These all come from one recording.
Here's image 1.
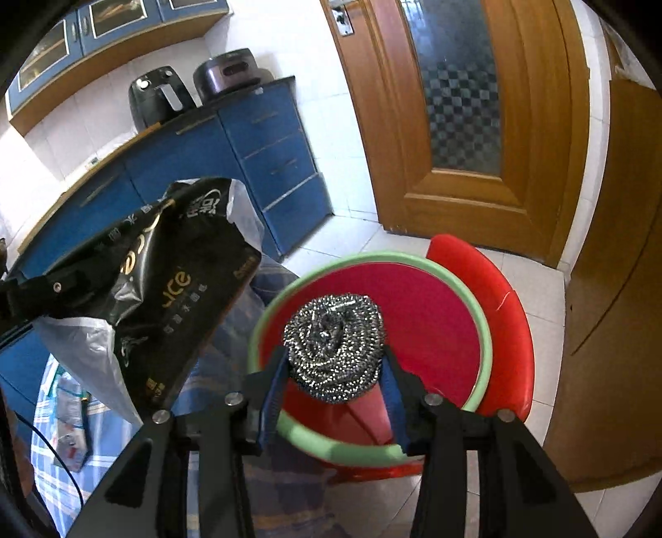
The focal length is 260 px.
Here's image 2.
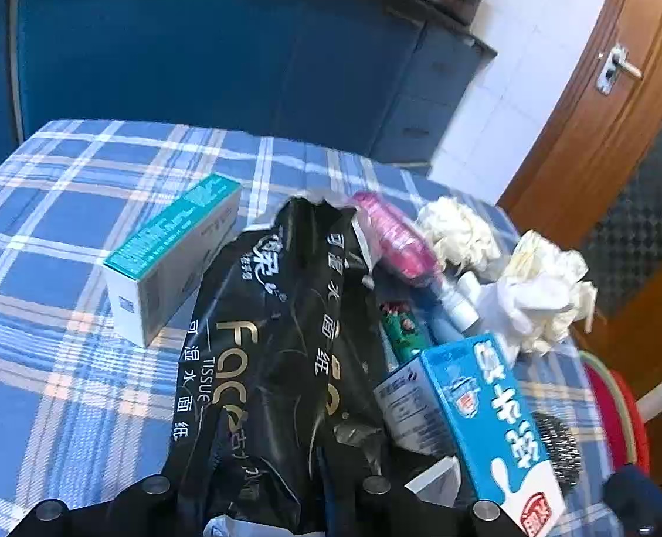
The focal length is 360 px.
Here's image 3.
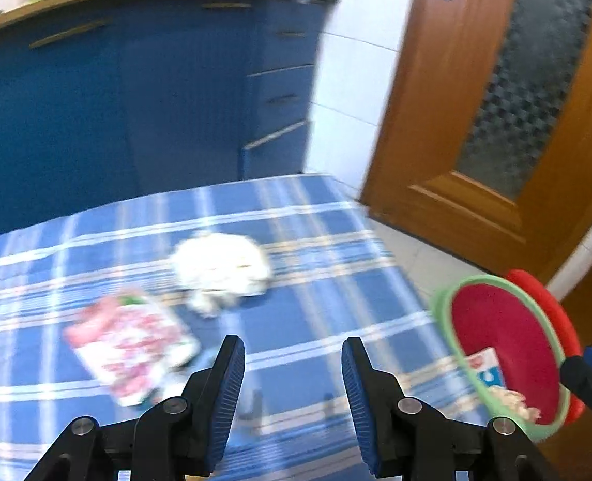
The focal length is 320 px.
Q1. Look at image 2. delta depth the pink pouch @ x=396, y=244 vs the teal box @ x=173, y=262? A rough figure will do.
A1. 7 centimetres.

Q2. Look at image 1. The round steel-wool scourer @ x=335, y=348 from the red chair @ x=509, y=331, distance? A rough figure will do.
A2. 20 centimetres.

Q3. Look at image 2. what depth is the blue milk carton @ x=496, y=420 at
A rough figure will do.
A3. 14 centimetres.

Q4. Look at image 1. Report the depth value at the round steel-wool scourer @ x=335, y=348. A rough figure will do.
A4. 11 centimetres.

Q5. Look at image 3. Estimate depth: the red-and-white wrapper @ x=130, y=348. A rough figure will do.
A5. 17 centimetres.

